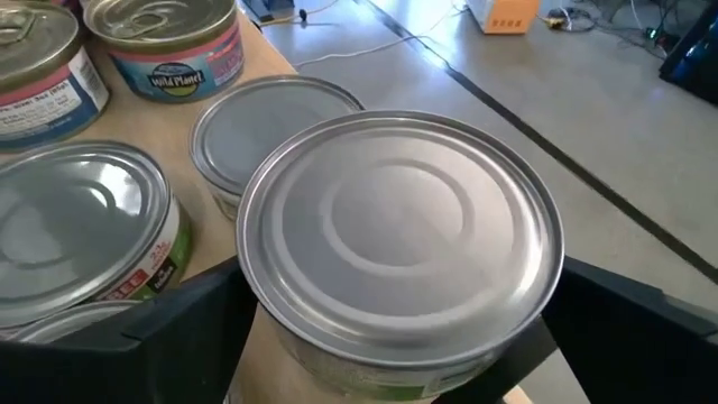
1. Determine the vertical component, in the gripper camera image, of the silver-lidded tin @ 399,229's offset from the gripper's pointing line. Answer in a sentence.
In the eye-in-hand camera, the up/down gap between the gripper's aim and the silver-lidded tin @ 399,229 is 0.015 m up.
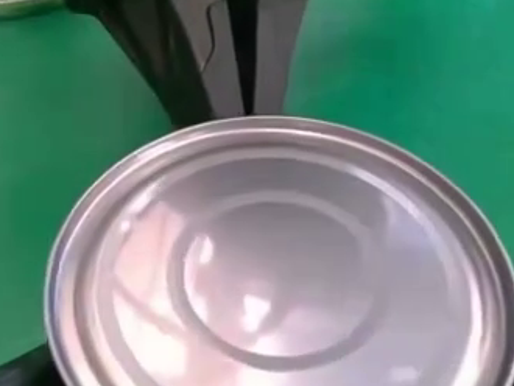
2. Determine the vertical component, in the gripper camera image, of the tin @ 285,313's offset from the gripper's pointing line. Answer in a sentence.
In the eye-in-hand camera, the up/down gap between the gripper's aim and the tin @ 285,313 is 0.020 m up.
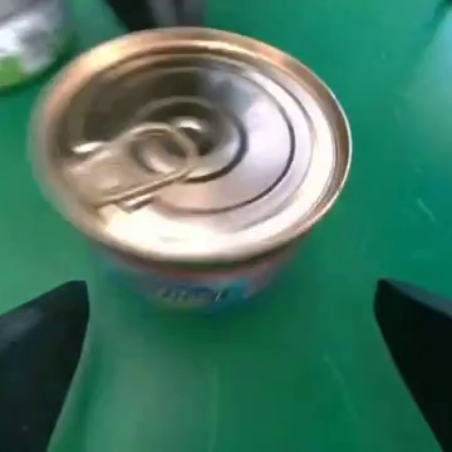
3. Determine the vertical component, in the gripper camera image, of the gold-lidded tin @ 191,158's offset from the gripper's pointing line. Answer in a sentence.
In the eye-in-hand camera, the up/down gap between the gripper's aim and the gold-lidded tin @ 191,158 is 0.034 m up.
